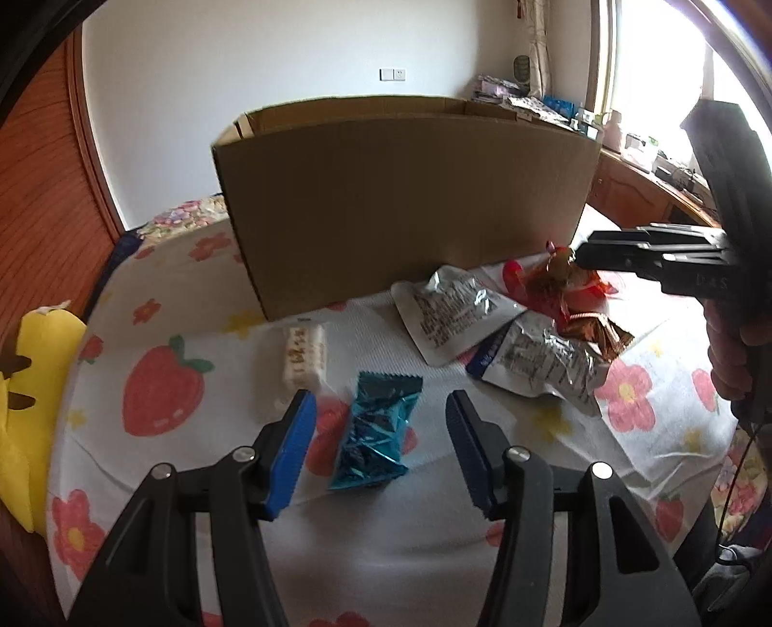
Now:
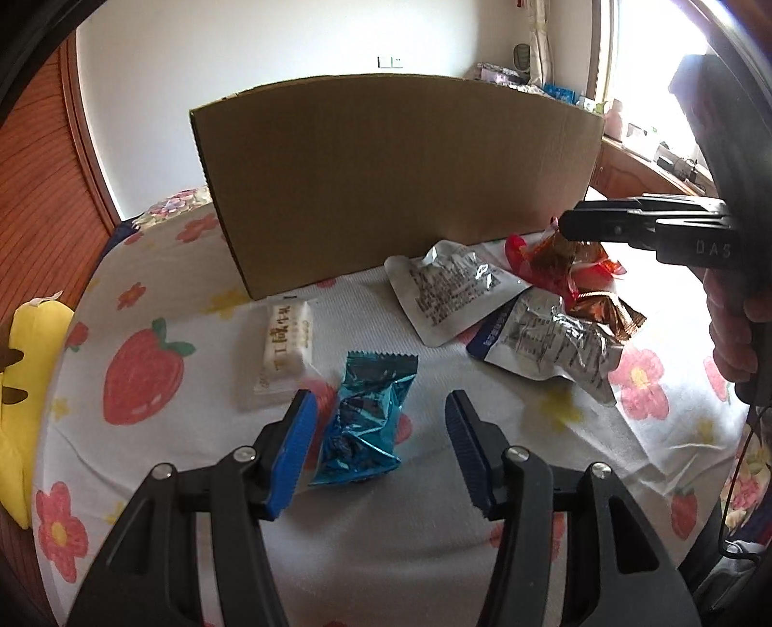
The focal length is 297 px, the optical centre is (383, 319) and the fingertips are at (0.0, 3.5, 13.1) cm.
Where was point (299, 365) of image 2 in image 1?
[316, 384]
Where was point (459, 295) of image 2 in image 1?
[459, 320]
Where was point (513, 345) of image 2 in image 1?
[508, 365]
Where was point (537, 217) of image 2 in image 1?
[533, 241]
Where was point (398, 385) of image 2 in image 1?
[405, 402]
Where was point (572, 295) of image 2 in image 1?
[564, 317]
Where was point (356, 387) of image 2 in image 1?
[368, 403]
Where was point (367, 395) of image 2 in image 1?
[378, 411]
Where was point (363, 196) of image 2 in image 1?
[372, 226]
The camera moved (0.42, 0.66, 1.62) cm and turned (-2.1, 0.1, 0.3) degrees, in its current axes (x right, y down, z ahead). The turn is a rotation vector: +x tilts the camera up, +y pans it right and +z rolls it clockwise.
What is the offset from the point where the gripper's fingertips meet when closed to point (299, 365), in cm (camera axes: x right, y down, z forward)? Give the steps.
Same point in image 1: (316, 384)
Lens distortion: small
Without the rotation = (316, 384) rotated by (2.1, -0.1, -0.3) degrees = (316, 373)
Shift in x = 316 − 299 = 17 px
Pixels from centre = 316 − 383 = -67 px
Depth = (focal length × move right − pixels from centre × move ahead) / shift = (297 × 0.42 − (-67) × 1.62) / 17 = (124.74 − (-108.54)) / 17 = 233.28 / 17 = 13.7 cm
Right of the camera = (x − centre x) × depth / focal length = (299 − 383) × 13.7 / 297 = -3.9 cm
Down from the camera = (y − centre y) × depth / focal length = (365 − 319) × 13.7 / 297 = 2.1 cm
From the fingertips = (right, down, depth) − fingertips = (-3.9, 2.1, 13.7) − (0.0, 3.5, 13.1) = (-3.9, -1.4, 0.6) cm
Is that point where the fingertips would close? maybe
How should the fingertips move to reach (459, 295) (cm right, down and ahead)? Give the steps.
Same point in image 1: (459, 320)
Lens distortion: small
Without the rotation = (459, 320) rotated by (2.1, -0.1, -0.3) degrees = (458, 309)
Shift in y = 309 − 295 = 14 px
Pixels from centre = 309 − 319 = -10 px
Depth = (focal length × move down − pixels from centre × move ahead) / shift = (297 × 0.66 − (-10) × 1.62) / 14 = (196.02 − (-16.2)) / 14 = 212.22 / 14 = 15.2 cm
Right of the camera = (x − centre x) × depth / focal length = (459 − 383) × 15.2 / 297 = 3.9 cm
Down from the camera = (y − centre y) × depth / focal length = (295 − 319) × 15.2 / 297 = -1.2 cm
From the fingertips = (right, down, depth) − fingertips = (3.9, -1.2, 15.2) − (0.0, 3.5, 13.1) = (3.9, -4.7, 2.1) cm
Is that point where the fingertips would close? no
